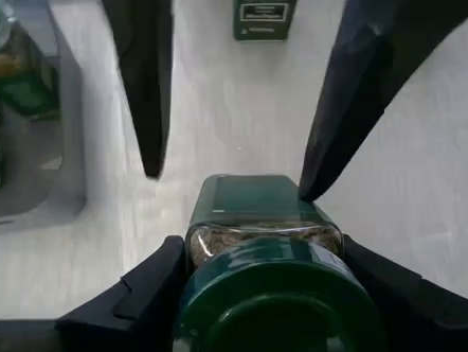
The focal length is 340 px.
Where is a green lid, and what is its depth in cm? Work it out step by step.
Position in the image: (279, 322)
Edge pixels: (180, 309), (376, 309)
Size in pixels = 376 − 180 = 196 px
Actual size ≈ 3.7 cm
Depth = focal length × actual size / size in pixels = 340 × 3.7 / 196 = 6.4 cm
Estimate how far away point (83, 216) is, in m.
0.31
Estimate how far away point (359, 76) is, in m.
0.09
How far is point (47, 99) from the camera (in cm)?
30.4
